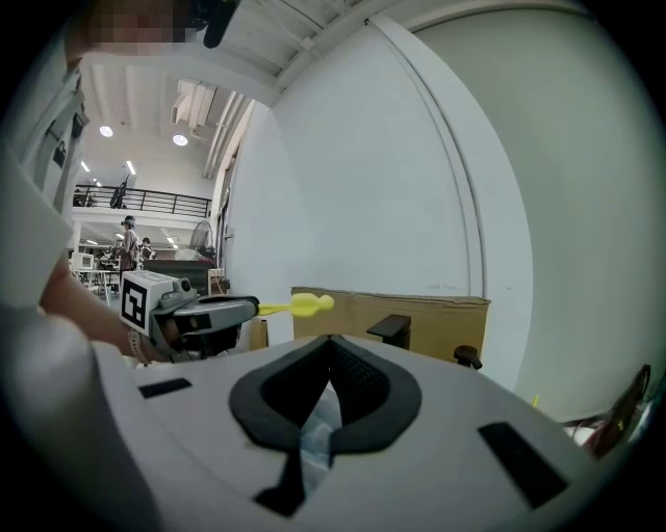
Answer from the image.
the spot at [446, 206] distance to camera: 29.6 centimetres
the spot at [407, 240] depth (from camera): 35.8 centimetres
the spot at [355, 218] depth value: 46.5 centimetres
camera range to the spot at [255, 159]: 124.3 centimetres
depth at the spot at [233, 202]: 171.0 centimetres
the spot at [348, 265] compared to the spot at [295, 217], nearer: The spot at [348, 265]
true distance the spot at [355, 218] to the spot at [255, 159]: 139.6 centimetres
